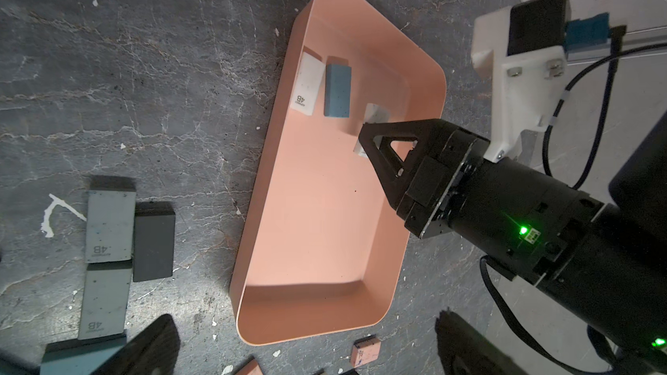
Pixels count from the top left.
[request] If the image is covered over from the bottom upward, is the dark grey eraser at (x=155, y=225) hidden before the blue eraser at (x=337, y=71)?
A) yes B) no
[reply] A
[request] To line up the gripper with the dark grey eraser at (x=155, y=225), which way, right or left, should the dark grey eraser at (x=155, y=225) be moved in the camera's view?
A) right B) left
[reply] A
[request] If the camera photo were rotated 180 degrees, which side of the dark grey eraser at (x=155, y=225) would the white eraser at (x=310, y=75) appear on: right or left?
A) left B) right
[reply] A
